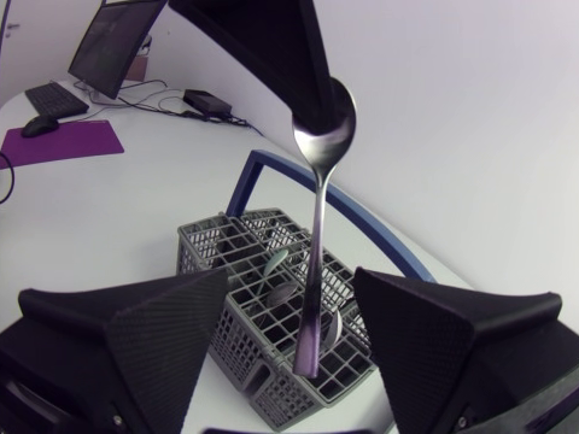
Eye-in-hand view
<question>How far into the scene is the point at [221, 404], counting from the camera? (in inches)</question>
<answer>Estimated at 9.2 in.</answer>
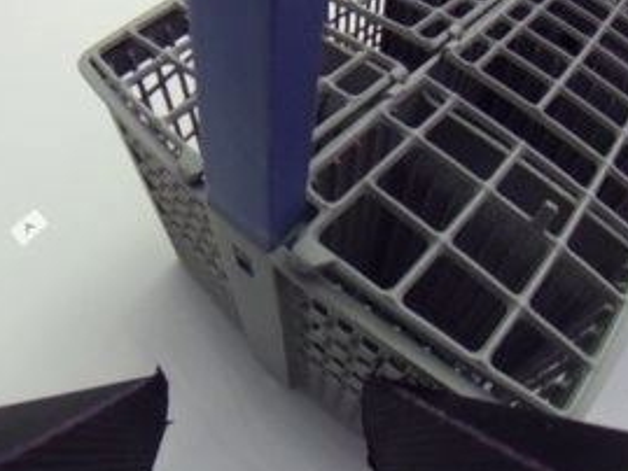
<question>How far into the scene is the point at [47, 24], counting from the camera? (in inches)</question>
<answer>Estimated at 12.8 in.</answer>
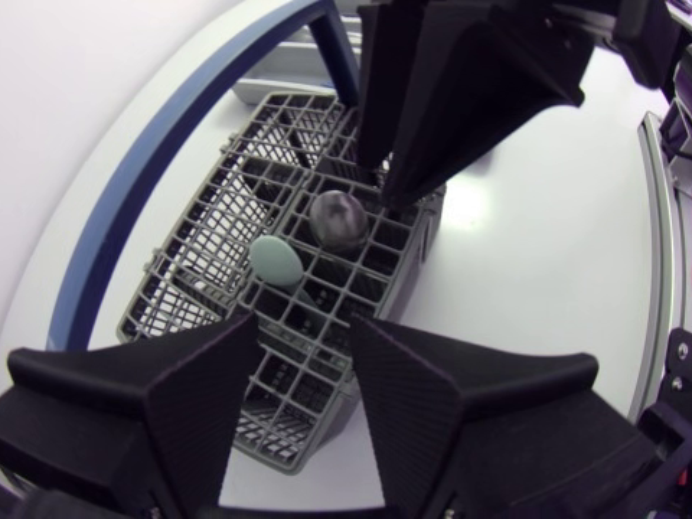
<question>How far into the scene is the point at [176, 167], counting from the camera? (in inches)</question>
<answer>Estimated at 15.3 in.</answer>
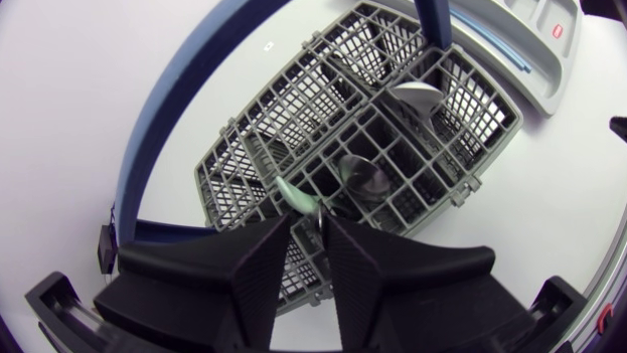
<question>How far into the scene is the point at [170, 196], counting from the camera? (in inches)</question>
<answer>Estimated at 16.6 in.</answer>
